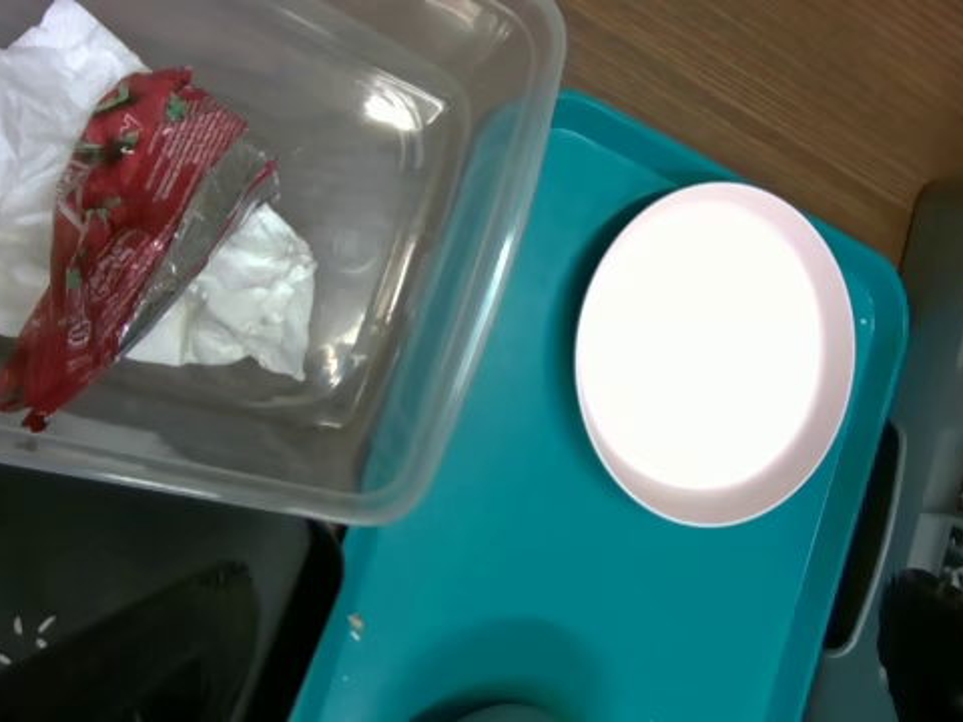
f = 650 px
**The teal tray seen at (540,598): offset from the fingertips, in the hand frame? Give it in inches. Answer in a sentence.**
The fingertips need to go 0.7 inches left, 7.5 inches down and 7.2 inches forward.

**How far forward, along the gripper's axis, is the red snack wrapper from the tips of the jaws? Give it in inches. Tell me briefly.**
Estimated 5.7 inches.

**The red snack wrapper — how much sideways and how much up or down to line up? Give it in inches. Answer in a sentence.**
You'd go 5.2 inches left and 1.3 inches up.

